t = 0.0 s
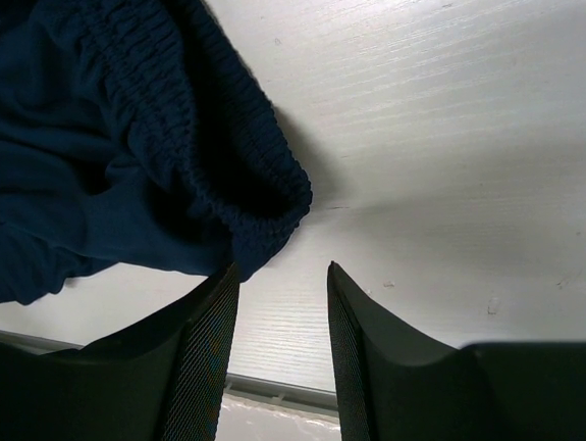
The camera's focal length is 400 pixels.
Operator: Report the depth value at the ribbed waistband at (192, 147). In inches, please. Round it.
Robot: 7 inches
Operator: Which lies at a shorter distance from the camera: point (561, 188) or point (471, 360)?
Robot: Point (471, 360)
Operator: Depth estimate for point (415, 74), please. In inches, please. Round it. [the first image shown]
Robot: 6 inches
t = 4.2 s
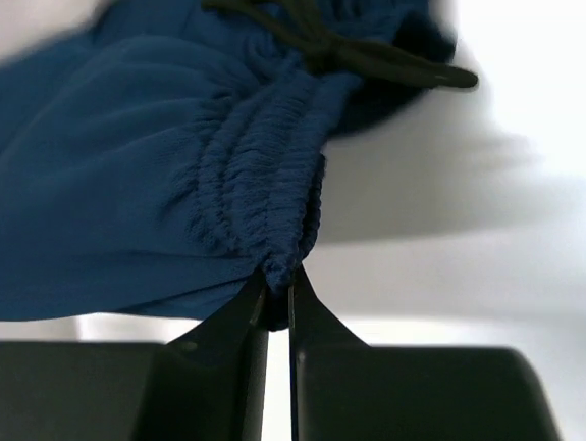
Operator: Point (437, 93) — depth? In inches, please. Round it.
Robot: 13 inches
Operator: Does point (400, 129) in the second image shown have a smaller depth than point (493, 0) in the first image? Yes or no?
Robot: No
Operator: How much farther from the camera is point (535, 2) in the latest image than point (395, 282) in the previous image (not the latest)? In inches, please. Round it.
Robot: 3 inches
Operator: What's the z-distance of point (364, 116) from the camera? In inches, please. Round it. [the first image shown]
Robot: 7 inches
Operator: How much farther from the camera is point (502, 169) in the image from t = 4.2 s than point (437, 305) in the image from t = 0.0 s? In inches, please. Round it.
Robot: 4 inches
